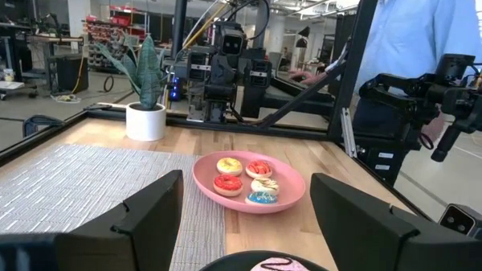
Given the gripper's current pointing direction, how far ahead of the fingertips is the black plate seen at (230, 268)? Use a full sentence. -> Measured along the approach axis, the fingertips are short of the black plate seen at (230, 268) by 3.7 inches.
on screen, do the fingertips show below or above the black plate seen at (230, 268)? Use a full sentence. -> In the image, the fingertips are above the black plate seen at (230, 268).
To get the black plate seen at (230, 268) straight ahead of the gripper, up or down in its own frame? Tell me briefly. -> Shift down.
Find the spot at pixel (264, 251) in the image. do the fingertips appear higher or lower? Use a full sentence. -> The fingertips are higher in the image.
